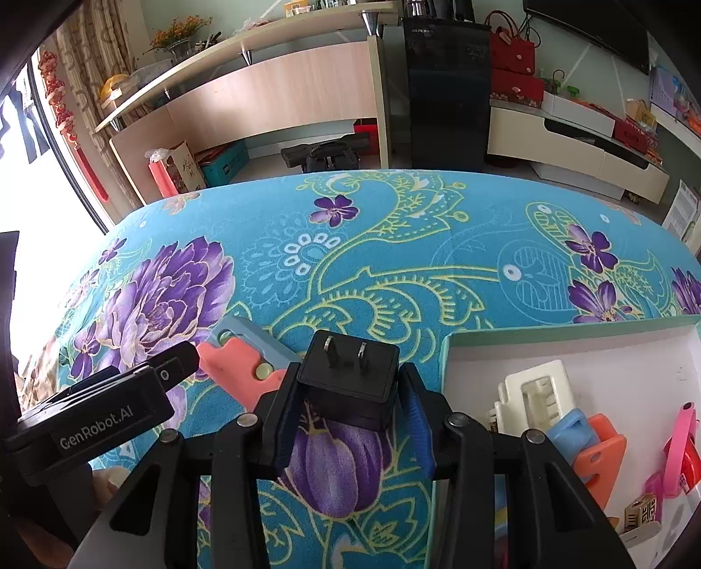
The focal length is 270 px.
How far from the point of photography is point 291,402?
0.091m

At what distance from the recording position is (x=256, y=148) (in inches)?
55.01

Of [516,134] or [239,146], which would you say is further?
[239,146]

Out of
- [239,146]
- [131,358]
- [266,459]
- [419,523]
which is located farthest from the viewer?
[239,146]

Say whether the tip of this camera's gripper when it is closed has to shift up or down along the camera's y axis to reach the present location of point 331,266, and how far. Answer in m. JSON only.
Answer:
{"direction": "up", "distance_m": 0.062}

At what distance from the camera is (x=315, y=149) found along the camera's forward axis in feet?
2.817

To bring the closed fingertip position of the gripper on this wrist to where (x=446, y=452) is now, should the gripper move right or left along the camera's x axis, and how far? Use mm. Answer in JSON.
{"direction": "right", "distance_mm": 28}

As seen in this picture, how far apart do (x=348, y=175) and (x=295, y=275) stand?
0.464ft

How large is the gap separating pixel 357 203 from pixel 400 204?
0.125 ft

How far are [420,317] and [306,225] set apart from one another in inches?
5.07

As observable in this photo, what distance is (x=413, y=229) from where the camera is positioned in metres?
0.204

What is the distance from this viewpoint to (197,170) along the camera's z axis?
43.95 inches

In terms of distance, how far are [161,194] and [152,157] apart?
9.61 inches

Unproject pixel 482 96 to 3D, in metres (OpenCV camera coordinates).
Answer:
(0.510, -0.788, 0.710)

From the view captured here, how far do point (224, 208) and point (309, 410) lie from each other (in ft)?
0.817

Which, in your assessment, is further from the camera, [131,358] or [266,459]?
[131,358]

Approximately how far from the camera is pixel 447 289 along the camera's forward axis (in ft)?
0.559

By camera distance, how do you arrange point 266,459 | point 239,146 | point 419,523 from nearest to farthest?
point 266,459 → point 419,523 → point 239,146

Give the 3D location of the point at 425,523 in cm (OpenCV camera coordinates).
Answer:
(3.7, 10.9, 9.5)

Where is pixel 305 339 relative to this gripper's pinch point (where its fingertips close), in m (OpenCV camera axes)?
(-0.028, -0.013, 0.036)

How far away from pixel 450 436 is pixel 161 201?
49.0cm

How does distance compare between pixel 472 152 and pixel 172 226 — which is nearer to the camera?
pixel 172 226

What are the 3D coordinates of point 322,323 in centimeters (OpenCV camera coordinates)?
(-1.7, 1.4, 17.1)

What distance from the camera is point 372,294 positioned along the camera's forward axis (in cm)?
17.7

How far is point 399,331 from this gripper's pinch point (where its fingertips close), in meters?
0.047

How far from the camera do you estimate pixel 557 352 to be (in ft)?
0.405

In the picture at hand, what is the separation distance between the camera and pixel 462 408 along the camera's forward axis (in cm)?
12.4
